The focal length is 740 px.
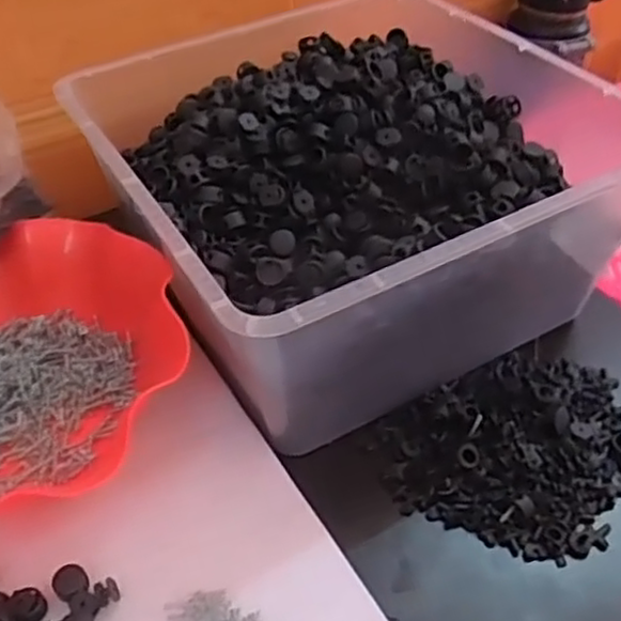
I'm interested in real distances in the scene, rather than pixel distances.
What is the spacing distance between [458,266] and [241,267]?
0.415ft

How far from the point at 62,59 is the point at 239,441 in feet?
1.08

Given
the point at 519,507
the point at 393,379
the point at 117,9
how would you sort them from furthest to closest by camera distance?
the point at 117,9 > the point at 393,379 > the point at 519,507

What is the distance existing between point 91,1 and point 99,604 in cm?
42.2

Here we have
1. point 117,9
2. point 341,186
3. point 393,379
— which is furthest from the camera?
point 117,9

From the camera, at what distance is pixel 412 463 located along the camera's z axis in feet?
1.41

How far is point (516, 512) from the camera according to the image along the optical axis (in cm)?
39.8

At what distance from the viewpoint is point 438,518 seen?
0.41m

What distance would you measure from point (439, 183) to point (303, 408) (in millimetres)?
171

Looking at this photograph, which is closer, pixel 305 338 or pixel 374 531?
pixel 305 338

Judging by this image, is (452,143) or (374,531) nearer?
(374,531)

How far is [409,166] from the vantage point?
1.580 feet

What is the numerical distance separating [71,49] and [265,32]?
0.15 m

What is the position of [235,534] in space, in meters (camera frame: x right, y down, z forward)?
(-0.041, 0.122, 0.395)

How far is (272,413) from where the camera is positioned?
0.42m

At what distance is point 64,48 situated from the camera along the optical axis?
559mm

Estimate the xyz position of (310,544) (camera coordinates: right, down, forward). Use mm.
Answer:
(0, 124, 384)

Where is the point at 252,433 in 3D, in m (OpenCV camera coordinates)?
(-0.034, 0.074, 0.436)

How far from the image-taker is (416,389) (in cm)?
45.8

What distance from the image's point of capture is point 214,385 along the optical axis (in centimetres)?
46.4

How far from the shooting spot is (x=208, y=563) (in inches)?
15.08

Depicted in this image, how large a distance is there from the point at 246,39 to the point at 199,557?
379mm

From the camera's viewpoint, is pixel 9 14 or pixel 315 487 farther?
pixel 9 14
